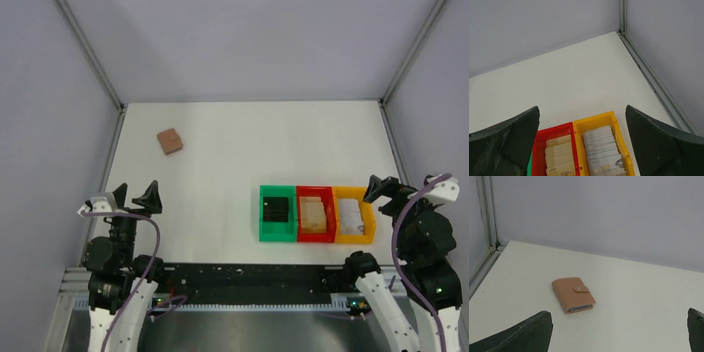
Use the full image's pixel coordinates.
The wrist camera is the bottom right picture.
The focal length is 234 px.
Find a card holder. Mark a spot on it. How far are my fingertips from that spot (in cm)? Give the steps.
Where the fingertips would meet: at (618, 315), depth: about 14.9 cm
Card holder: at (573, 295), depth: about 56.2 cm
Ahead = object depth - fingertip depth = 56.2 - 14.9 = 41.3 cm
Right of the fingertips: about -10.5 cm
Down from the fingertips: about 0.4 cm
Total distance = sqrt(ahead^2 + right^2 + down^2) = sqrt(41.3^2 + (-10.5)^2 + 0.4^2) = 42.6 cm
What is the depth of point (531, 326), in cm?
11.6
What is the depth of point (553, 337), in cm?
48.2
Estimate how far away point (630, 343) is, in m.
0.513
